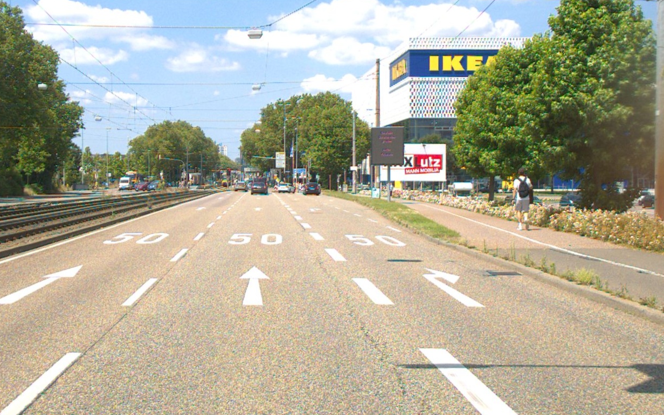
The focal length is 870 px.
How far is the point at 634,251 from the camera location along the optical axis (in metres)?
18.1

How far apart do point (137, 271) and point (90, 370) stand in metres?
7.99

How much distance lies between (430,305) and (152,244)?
38.0 ft

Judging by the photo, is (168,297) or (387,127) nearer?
(168,297)

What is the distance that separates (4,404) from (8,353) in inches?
79.7

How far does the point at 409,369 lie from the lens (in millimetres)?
7520

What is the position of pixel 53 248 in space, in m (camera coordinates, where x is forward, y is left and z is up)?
(20.54, 6.66, -0.93)

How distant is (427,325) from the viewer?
9940 mm

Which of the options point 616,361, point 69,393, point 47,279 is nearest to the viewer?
point 69,393

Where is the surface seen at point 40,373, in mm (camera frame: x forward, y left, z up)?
(7197, 2433, -1325)

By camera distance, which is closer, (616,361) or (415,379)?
(415,379)

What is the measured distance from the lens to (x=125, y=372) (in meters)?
7.28

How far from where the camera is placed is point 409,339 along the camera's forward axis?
29.3ft

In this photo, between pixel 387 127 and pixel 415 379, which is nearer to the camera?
pixel 415 379

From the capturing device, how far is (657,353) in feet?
28.0

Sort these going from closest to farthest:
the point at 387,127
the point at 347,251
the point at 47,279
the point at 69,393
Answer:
the point at 69,393 → the point at 47,279 → the point at 347,251 → the point at 387,127

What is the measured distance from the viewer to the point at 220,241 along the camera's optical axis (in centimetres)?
2281

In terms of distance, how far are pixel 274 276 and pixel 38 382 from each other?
798 cm

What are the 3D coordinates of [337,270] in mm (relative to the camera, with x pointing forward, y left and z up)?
(15810, -86, -1082)

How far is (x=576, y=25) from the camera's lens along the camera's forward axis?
2698 cm

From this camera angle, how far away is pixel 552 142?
27.7 meters

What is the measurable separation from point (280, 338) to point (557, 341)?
2.82 metres

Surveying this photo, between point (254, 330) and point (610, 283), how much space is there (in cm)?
614
